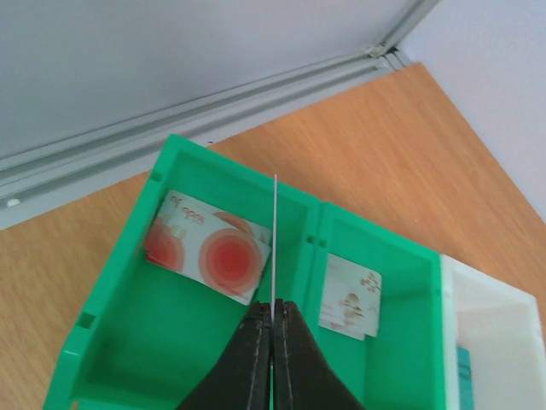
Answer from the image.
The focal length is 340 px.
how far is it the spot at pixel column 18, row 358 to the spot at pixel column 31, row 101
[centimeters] 18.1
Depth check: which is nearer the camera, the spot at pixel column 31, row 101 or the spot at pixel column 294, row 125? spot at pixel column 31, row 101
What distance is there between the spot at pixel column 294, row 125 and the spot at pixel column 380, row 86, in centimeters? 18.5
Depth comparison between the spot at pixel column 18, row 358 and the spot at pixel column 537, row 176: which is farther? spot at pixel column 537, row 176
